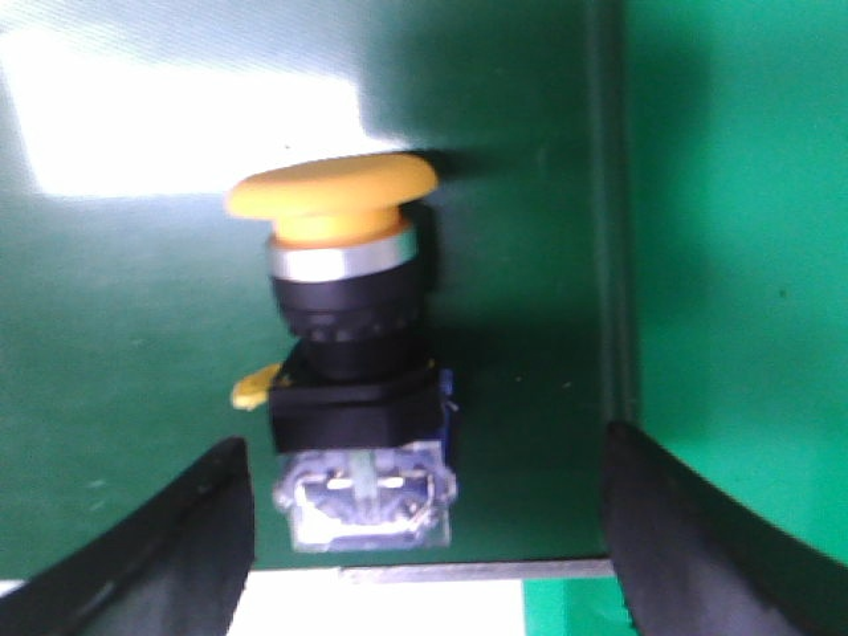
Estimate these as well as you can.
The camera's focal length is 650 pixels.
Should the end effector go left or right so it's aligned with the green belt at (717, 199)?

Right.

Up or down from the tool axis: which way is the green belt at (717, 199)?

Up.

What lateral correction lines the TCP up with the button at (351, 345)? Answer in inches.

0.6 inches to the left.

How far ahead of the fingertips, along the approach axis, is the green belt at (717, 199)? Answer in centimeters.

10.5 centimeters.

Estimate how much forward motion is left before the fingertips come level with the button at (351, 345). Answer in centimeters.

1.7 centimeters.

